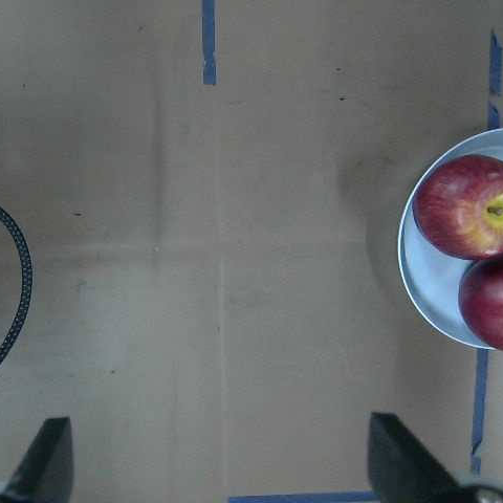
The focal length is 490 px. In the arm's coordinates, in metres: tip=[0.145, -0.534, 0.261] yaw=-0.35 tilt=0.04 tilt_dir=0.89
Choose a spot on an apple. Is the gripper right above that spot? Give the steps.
Apple: at (464, 201)
Going straight down, the gripper lands at: (194, 299)
Error right in the image ≈ 0.190 m
Error up in the image ≈ 0.078 m
Image right, in the arm's axes = (cos(yaw), sin(yaw)) = (cos(-0.35), sin(-0.35)) = (0.939, -0.343)
Image up, in the arm's axes = (-sin(yaw), cos(yaw)) = (0.343, 0.939)
Move = error right · image right + error up · image up = 0.190 · (0.939, -0.343) + 0.078 · (0.343, 0.939) = (0.205, 0.008) m
Target = tip + move = (0.145, -0.534) + (0.205, 0.008) = (0.350, -0.526) m
Length of the move = √(0.205² + 0.008²) = 0.205 m
Lined up (within 0.02 m)? 0.205 ≥ 0.02, so no
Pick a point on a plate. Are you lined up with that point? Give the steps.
Plate: at (432, 272)
Going straight down, the gripper lands at: (194, 299)
Error right in the image ≈ 0.203 m
Error up in the image ≈ 0.020 m
Image right, in the arm's axes = (cos(yaw), sin(yaw)) = (cos(-0.35), sin(-0.35)) = (0.939, -0.343)
Image up, in the arm's axes = (-sin(yaw), cos(yaw)) = (0.343, 0.939)
Move = error right · image right + error up · image up = 0.203 · (0.939, -0.343) + 0.020 · (0.343, 0.939) = (0.197, -0.051) m
Target = tip + move = (0.145, -0.534) + (0.197, -0.051) = (0.342, -0.585) m
Length of the move = √(0.197² + (-0.051)²) = 0.203 m
Lined up (within 0.02 m)? 0.203 ≥ 0.02, so no
